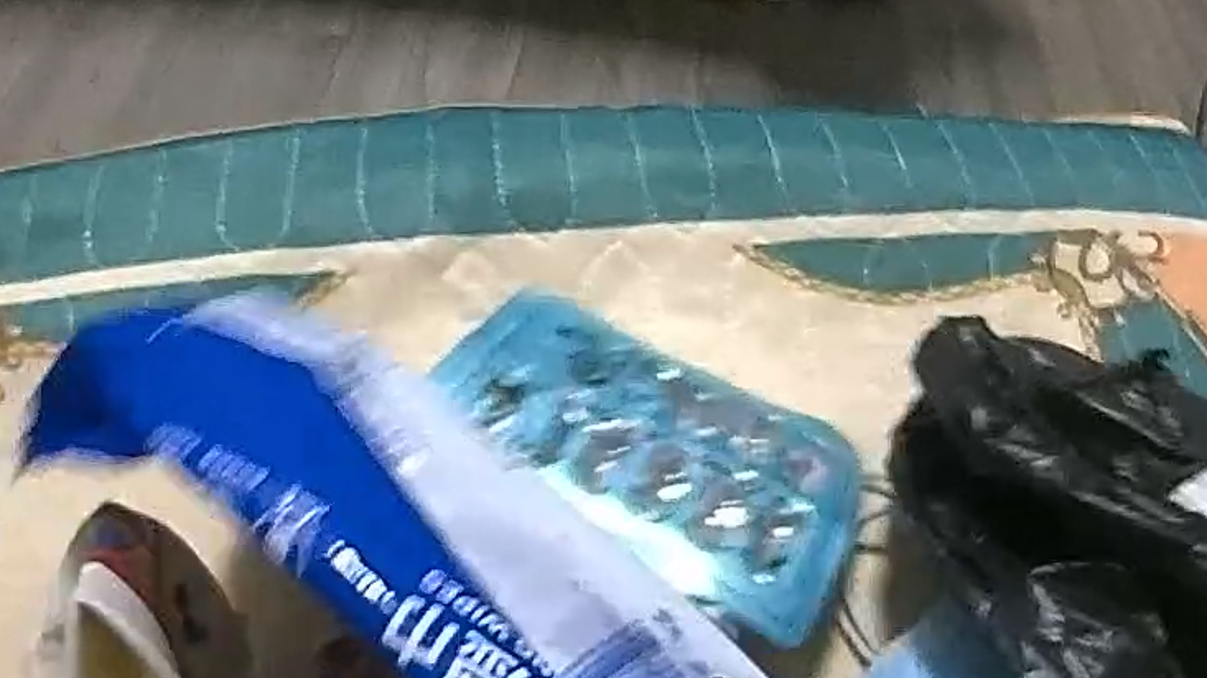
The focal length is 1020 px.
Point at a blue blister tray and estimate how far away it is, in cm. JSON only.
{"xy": [738, 496], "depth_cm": 21.9}
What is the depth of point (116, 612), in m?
0.118
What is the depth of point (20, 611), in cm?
21.0
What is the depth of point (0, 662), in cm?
20.4
